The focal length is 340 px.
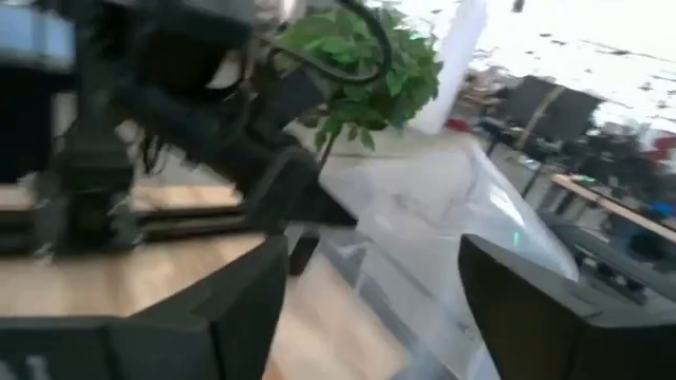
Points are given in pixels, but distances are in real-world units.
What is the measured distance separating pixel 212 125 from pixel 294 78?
0.072 meters

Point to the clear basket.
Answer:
(424, 232)

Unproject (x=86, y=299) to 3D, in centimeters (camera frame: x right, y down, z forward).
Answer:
(-31.5, 13.2, 42.5)

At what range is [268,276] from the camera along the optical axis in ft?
0.276

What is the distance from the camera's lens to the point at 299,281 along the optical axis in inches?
23.15

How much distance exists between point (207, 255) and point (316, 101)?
39.3cm

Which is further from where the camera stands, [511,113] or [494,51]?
[494,51]

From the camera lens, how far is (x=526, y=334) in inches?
2.94

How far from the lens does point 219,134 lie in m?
0.247

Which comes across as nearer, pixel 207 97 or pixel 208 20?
pixel 208 20

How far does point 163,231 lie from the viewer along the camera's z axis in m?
0.563

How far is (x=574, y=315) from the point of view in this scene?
2.42 inches

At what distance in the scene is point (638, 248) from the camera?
9.092 feet

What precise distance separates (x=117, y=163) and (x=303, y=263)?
30.7 cm

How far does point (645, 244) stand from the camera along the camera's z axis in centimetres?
274.7

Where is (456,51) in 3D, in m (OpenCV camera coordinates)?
(1.410, -1.711, 4.134)

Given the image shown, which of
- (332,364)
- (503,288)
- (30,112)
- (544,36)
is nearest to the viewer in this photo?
(503,288)

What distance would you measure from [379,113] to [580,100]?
307.9cm
